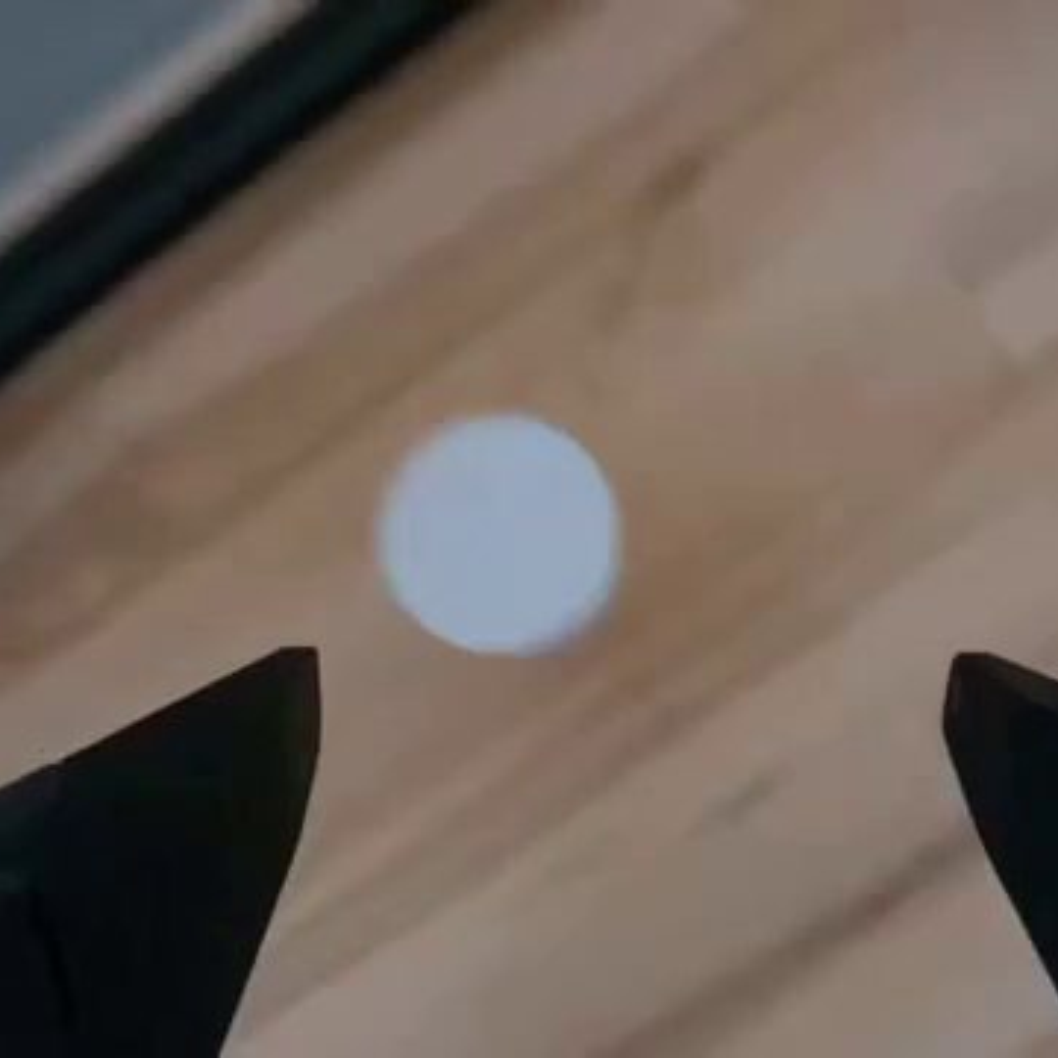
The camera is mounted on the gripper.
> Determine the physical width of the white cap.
~4 centimetres
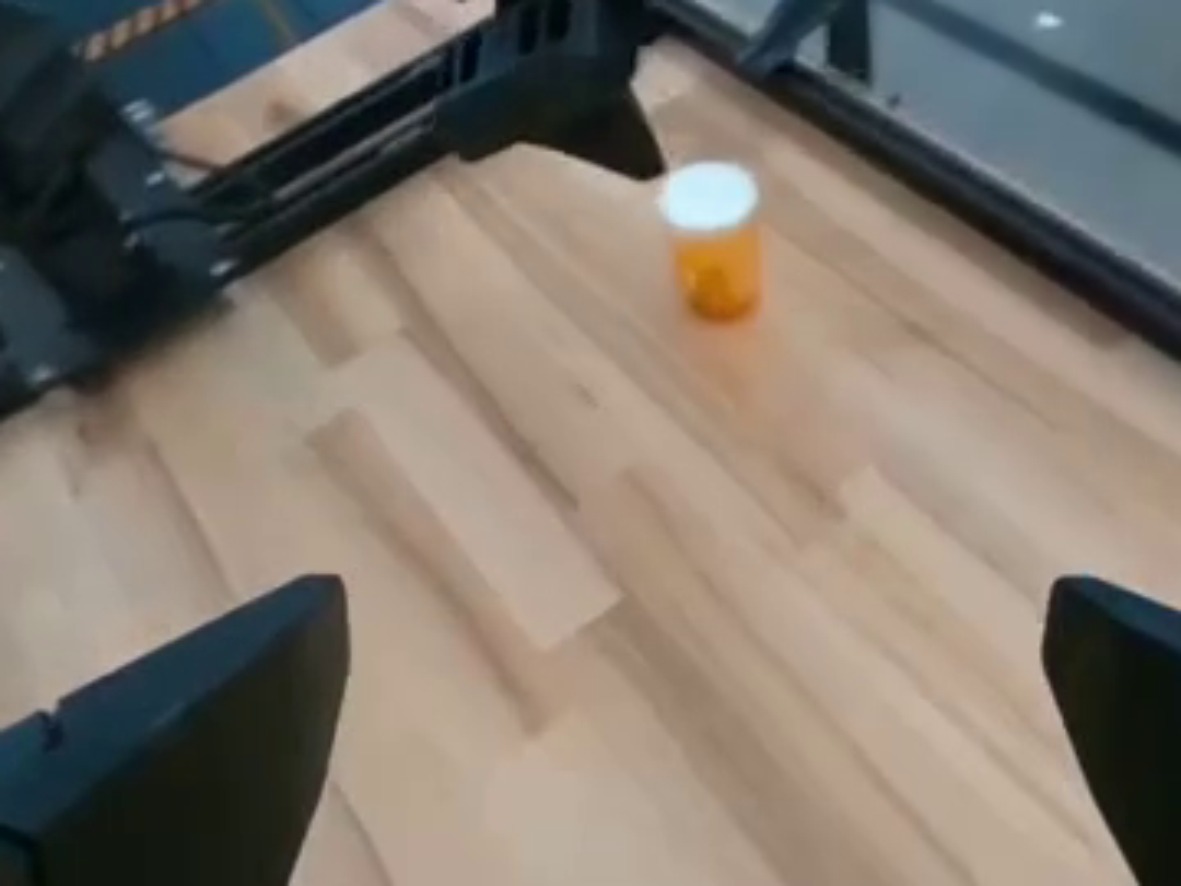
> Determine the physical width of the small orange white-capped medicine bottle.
~4 centimetres
